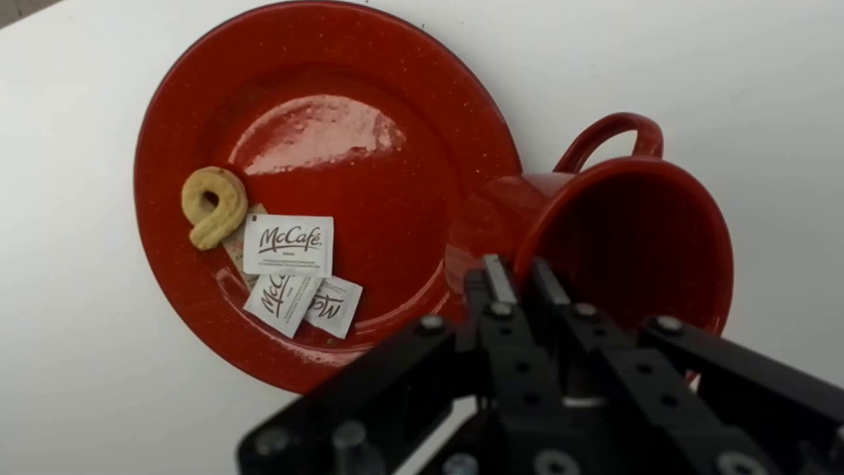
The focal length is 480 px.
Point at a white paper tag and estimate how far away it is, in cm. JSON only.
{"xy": [288, 245], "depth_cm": 33.3}
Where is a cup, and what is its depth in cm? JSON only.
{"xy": [620, 220], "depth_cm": 21.3}
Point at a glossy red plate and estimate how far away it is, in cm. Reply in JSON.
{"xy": [318, 99], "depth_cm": 31.2}
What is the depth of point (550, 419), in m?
0.083
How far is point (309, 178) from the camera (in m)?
0.326
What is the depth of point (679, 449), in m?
0.076
